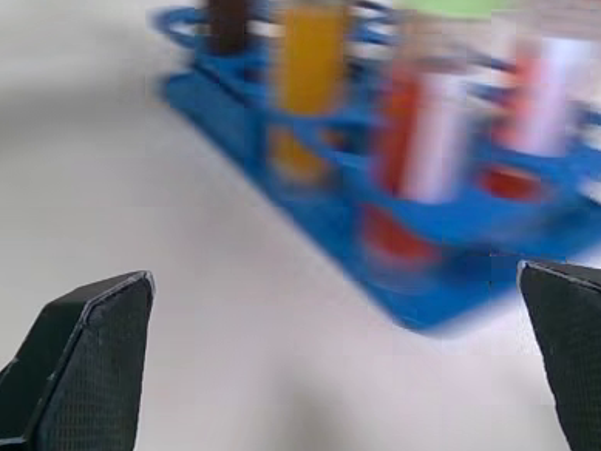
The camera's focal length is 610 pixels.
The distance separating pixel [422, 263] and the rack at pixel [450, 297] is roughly 0.018 m.
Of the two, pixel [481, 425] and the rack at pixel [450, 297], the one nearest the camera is pixel [481, 425].
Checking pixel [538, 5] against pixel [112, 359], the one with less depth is pixel [112, 359].
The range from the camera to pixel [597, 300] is 0.080 m.
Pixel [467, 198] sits 0.211 m from the camera.
